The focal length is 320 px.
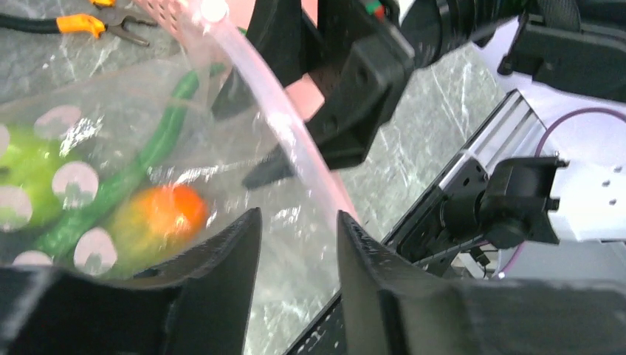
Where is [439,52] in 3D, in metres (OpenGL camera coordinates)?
(0.074, 0.073, -0.184)

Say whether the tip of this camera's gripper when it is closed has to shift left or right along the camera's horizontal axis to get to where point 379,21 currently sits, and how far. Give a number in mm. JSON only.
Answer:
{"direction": "right", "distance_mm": 34}

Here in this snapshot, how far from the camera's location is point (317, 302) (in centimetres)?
34.9

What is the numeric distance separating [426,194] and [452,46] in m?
0.279

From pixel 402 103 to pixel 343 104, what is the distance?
1.085 feet

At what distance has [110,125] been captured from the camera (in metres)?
0.302

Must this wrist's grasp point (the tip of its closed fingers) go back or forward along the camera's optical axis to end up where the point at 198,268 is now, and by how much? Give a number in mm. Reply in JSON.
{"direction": "back", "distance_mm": 67}

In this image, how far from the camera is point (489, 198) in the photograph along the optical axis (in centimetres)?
33.3

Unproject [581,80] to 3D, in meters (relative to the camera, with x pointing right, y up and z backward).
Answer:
(0.144, 0.052, -0.168)

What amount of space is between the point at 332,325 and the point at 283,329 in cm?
5.6

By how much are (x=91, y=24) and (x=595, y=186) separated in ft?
1.586

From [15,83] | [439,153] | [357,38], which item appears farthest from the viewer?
[439,153]

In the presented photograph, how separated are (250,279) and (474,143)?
1.520 ft

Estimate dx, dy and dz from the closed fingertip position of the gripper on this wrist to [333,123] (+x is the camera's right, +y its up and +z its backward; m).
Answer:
(0.017, 0.046, -0.012)

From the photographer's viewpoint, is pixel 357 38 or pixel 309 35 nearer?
pixel 357 38

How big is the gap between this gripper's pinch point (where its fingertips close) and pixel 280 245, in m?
0.205

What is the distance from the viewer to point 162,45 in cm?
34.0

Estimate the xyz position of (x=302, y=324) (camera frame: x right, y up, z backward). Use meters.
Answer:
(-0.010, -0.154, -0.338)

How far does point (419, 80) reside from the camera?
47.5 centimetres

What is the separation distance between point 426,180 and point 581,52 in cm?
29.2

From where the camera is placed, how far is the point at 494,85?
541 mm

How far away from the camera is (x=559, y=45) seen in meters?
0.160

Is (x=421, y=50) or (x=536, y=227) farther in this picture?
(x=536, y=227)

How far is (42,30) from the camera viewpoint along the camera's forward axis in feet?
0.960

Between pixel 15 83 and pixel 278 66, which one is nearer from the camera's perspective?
pixel 278 66

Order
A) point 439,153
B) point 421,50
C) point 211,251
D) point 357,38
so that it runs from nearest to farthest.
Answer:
point 211,251, point 357,38, point 421,50, point 439,153

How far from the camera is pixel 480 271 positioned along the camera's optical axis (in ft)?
1.438
